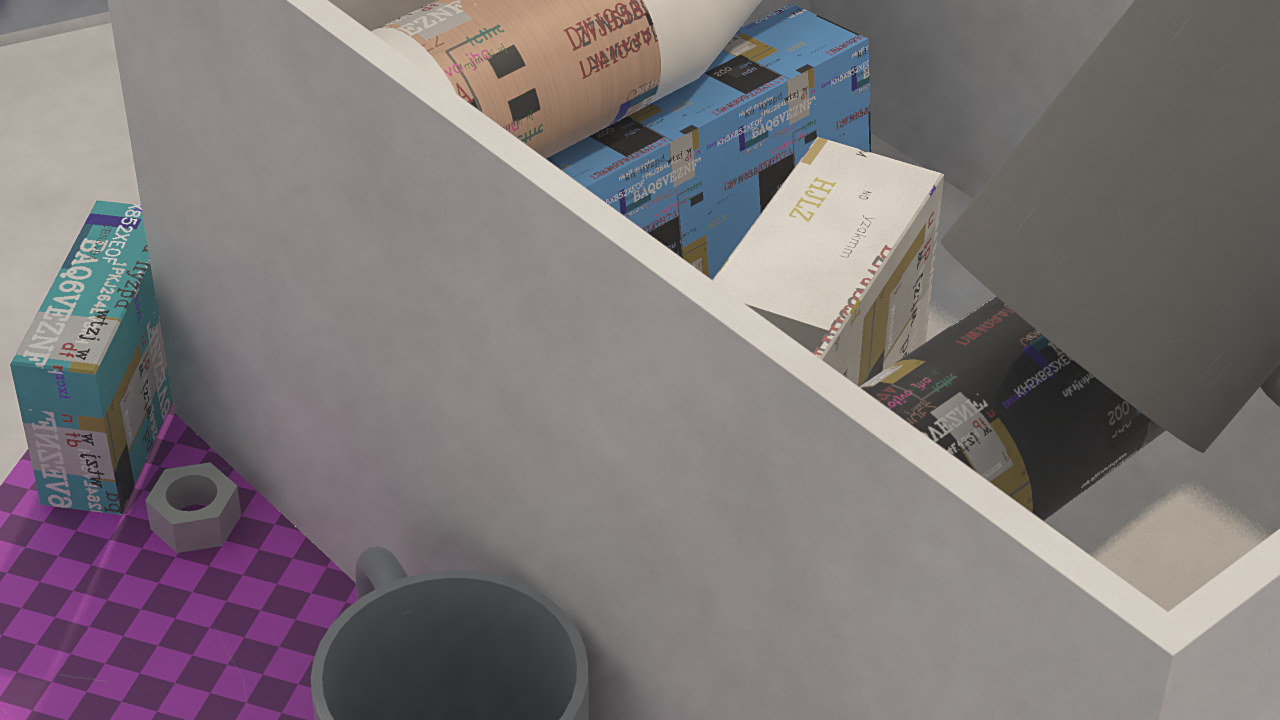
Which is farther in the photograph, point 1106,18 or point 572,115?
point 1106,18

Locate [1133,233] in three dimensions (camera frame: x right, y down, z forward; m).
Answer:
(0.119, -0.030, 0.603)

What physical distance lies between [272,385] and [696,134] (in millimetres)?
162

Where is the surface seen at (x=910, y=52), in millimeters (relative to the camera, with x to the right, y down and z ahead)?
(101, -115, 936)

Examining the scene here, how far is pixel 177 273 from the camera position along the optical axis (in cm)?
80.1

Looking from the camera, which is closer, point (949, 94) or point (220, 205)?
point (220, 205)

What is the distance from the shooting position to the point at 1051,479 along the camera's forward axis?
0.684m

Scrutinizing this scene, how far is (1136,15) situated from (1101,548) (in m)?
0.238

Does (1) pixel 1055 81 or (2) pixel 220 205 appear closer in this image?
(2) pixel 220 205

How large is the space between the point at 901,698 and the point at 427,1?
0.344 m

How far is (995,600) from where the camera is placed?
528mm

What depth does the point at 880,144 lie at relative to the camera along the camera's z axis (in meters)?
0.971

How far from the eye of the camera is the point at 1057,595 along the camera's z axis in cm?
51.0

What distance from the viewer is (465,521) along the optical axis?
716 millimetres

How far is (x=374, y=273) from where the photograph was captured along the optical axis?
689 mm

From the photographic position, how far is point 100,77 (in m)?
2.123

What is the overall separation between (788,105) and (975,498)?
347 millimetres
